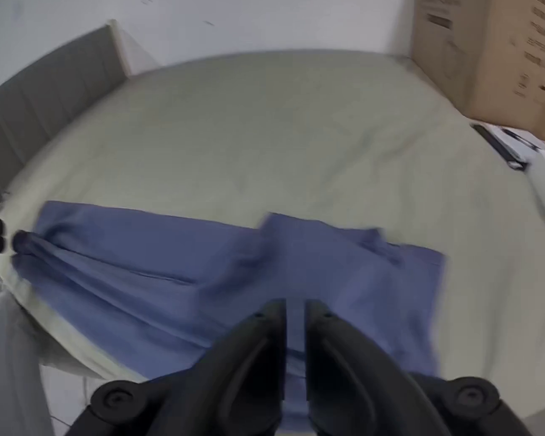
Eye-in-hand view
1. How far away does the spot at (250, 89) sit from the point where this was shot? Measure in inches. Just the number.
24
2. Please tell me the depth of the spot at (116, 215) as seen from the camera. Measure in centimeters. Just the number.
34
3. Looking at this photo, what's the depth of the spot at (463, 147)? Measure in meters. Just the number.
0.35
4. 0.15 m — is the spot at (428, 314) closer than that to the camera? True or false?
False.
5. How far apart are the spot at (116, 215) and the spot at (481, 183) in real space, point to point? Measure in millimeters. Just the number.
608
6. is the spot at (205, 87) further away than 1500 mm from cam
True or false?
False.
